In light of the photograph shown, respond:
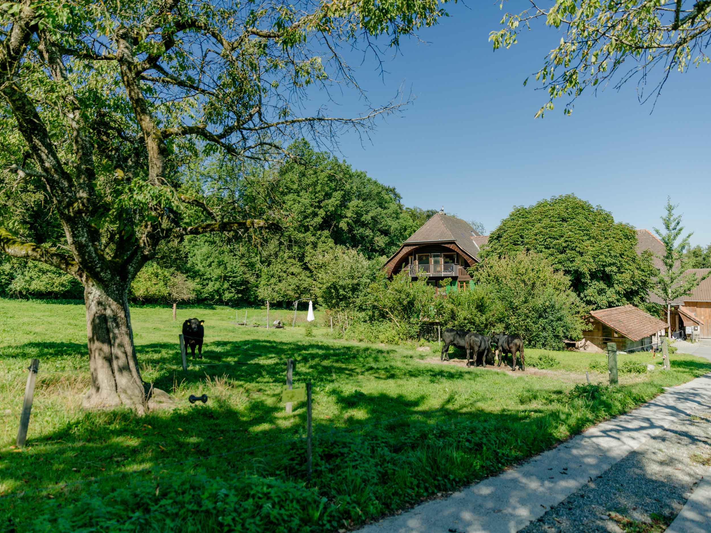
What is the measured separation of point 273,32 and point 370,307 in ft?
58.4

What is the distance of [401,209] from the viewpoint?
240ft

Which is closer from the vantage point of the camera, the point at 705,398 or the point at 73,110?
the point at 73,110

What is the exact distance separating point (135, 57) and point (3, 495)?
23.5 ft

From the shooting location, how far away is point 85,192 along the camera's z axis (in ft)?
23.7

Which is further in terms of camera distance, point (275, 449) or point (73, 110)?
point (73, 110)

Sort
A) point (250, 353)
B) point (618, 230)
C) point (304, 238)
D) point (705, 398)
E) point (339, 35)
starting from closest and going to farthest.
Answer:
1. point (339, 35)
2. point (705, 398)
3. point (250, 353)
4. point (618, 230)
5. point (304, 238)

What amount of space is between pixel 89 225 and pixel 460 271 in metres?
34.6

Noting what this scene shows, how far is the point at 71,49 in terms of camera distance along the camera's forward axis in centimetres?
777

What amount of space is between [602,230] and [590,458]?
27832 mm

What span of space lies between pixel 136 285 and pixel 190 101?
3153 centimetres

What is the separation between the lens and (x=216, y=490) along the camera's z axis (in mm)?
3848

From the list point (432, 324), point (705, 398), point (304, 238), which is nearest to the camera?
point (705, 398)

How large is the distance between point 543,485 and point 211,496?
389cm

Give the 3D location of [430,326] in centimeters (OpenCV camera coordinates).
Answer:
(413, 330, 2187)

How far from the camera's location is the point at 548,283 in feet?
76.7

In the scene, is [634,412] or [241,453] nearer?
[241,453]

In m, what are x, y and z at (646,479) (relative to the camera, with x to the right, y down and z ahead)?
(3.78, 2.76, 5.17)

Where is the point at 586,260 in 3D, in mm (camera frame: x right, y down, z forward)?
(16029, -413, 27621)

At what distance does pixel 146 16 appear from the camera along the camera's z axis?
24.3ft

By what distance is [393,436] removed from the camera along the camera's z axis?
6.17 metres

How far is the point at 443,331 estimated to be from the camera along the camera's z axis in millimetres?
19271

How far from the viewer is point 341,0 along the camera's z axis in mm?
6607
